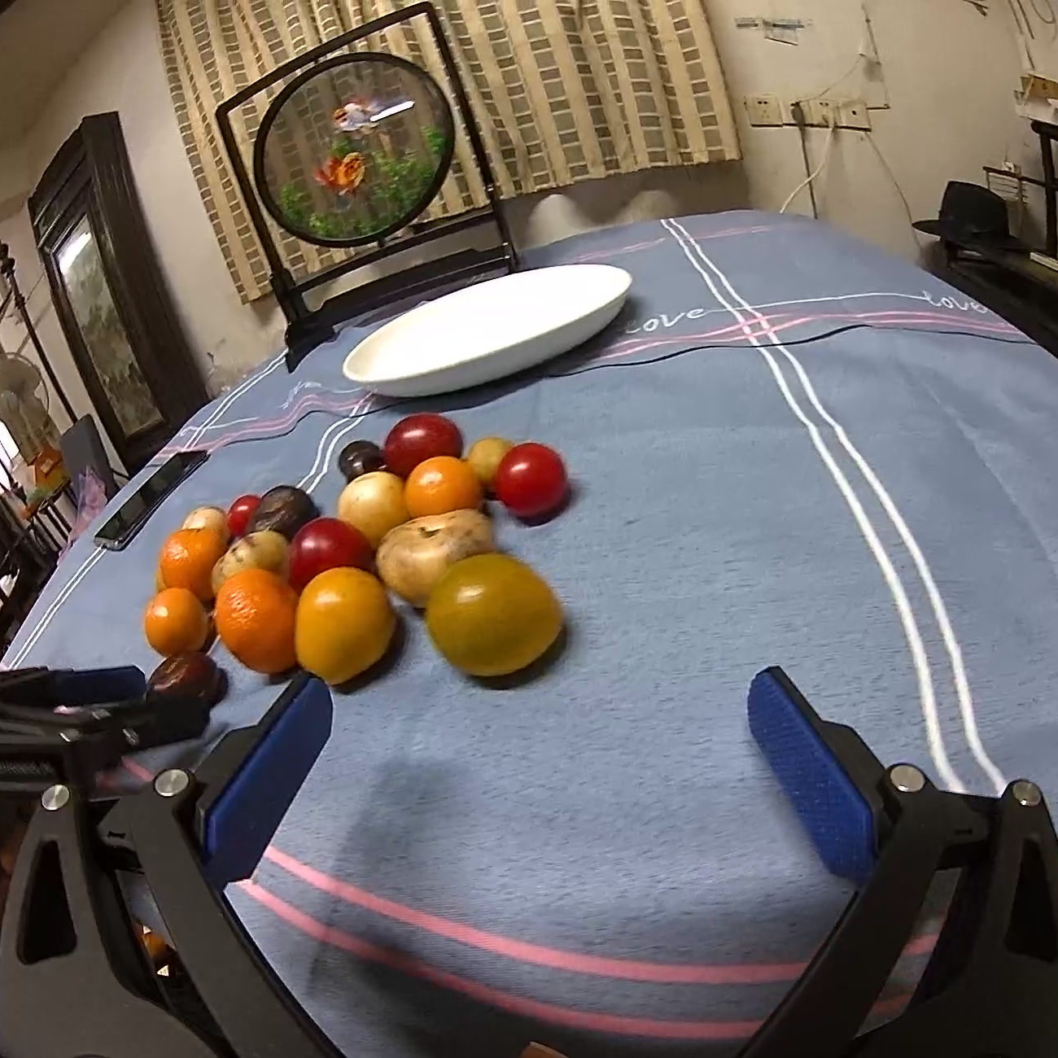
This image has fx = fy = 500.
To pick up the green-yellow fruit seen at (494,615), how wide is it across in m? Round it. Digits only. 0.04
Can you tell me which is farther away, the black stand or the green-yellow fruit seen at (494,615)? black stand
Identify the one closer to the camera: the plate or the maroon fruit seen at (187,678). maroon fruit
